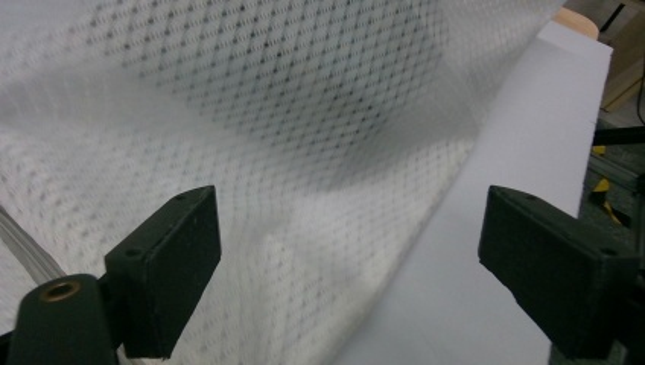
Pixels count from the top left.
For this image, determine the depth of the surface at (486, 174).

205 mm

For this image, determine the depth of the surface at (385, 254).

166 mm

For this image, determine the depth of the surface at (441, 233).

179 mm

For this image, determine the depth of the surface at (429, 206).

186 mm

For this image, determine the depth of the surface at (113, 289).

64 mm

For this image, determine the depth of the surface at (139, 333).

66 mm

